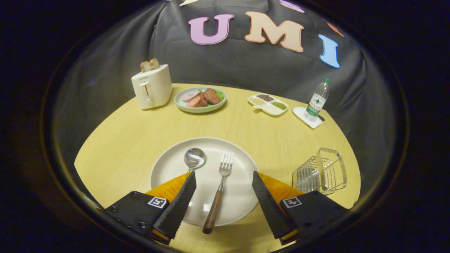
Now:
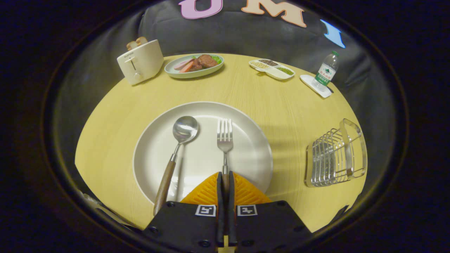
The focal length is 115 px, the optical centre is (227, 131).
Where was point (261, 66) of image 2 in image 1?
[258, 102]
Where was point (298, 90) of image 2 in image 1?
[289, 124]
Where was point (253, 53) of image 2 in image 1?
[252, 86]
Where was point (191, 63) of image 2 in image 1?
[198, 98]
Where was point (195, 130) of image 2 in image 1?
[203, 159]
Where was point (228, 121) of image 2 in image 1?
[230, 154]
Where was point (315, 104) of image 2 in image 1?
[304, 135]
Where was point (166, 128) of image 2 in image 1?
[178, 155]
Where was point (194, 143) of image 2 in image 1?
[201, 169]
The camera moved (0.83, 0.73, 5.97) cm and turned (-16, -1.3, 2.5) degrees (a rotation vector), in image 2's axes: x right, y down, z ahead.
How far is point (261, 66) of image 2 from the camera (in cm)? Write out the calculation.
Match in image 1: (258, 102)
Lens distortion: too large to triangulate
Estimated depth ≈ 35.5 cm
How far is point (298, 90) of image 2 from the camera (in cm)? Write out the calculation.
Match in image 1: (289, 124)
Lens distortion: too large to triangulate
Estimated depth ≈ 30.9 cm
